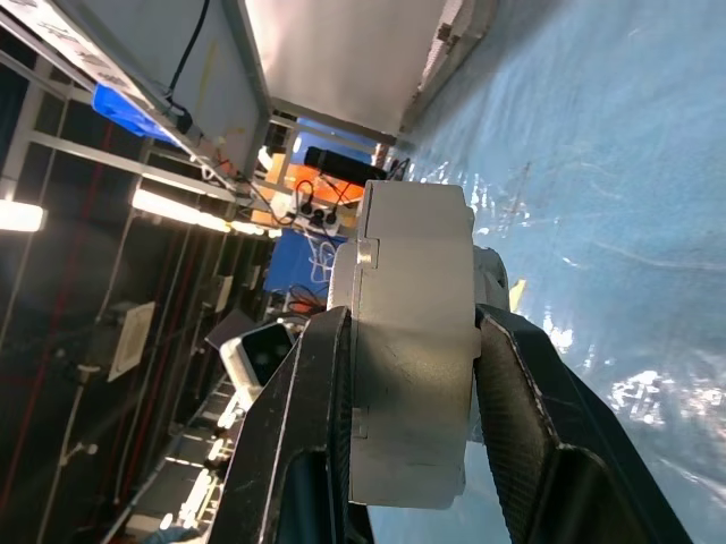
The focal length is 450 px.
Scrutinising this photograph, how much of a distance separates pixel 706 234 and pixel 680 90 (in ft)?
0.274

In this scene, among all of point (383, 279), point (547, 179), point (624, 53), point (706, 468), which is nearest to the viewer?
point (383, 279)

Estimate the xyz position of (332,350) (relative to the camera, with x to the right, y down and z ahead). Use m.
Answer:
(-0.004, 0.013, 0.076)

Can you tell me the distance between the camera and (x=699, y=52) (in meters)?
0.208

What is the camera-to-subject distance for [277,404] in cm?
6.9

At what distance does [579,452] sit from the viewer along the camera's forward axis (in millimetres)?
60

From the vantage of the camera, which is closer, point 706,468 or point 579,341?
point 706,468

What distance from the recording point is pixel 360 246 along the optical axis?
0.098m

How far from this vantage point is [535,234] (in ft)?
1.025

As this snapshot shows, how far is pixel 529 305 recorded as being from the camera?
294 mm

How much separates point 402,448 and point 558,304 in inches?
7.80

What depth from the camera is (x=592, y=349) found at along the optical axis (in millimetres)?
218

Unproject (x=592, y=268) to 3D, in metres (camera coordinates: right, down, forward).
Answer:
(0.125, -0.004, 0.238)

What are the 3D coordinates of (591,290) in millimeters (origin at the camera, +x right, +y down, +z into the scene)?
(122, 8, 233)

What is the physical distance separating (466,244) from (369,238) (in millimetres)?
21

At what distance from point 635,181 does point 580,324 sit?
0.077 m

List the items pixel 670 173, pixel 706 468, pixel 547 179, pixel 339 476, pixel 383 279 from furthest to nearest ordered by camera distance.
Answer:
pixel 547 179
pixel 670 173
pixel 706 468
pixel 383 279
pixel 339 476

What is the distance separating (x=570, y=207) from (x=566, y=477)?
0.251m

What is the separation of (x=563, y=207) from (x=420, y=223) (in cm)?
22.3

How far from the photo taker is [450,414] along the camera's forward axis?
3.51 inches

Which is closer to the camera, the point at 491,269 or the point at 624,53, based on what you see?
the point at 491,269

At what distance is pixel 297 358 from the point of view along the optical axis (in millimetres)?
75

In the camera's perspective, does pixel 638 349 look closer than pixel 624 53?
Yes
